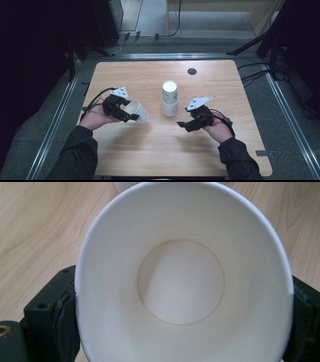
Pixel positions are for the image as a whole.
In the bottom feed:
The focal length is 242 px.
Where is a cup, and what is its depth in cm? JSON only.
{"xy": [184, 293], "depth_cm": 13.0}
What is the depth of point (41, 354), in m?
0.072
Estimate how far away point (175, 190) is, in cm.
8.5
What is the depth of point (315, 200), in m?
0.267
